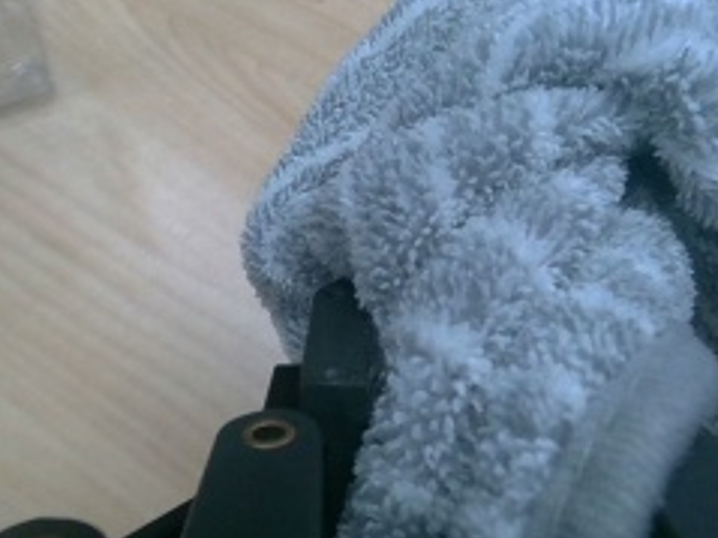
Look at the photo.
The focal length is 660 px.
### How far away from the viewer does pixel [70, 247] sit? I need it in cm. Just the number.
26.9

### From where this photo was taken, how far away is pixel [217, 515]? I need it in cm. Just the number.
6.1

### Please report the distance between the lens and pixel [650, 494]. I need it in cm. Just the number.
6.3

### Not the pixel distance, the real one: how far is pixel [217, 515] from pixel [70, 247]? I need it in cm. Just the number.
23.5

### Which is nearer to the camera, would you say: pixel [617, 229] or pixel [199, 208]?
pixel [617, 229]

